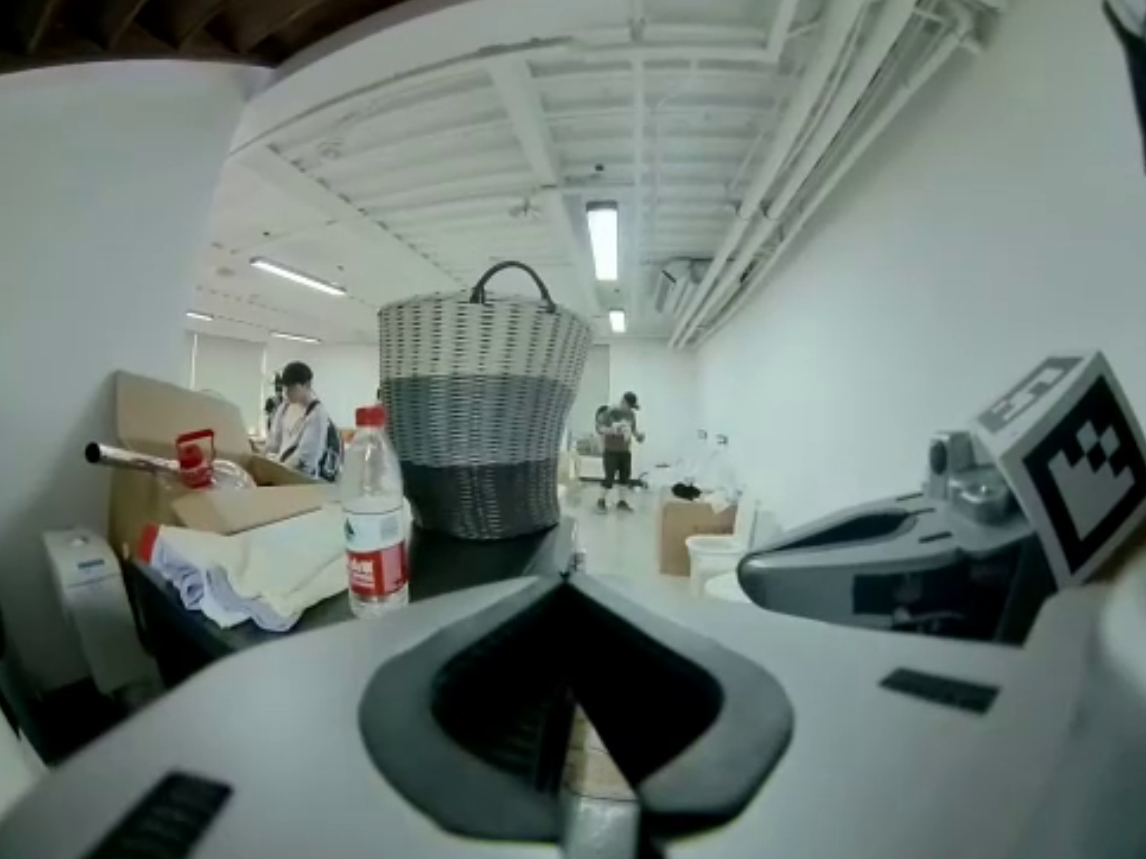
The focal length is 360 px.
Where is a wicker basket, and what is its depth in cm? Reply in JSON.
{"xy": [478, 371], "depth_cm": 56.1}
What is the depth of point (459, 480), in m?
0.576
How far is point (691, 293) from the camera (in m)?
3.354
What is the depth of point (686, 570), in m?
2.590
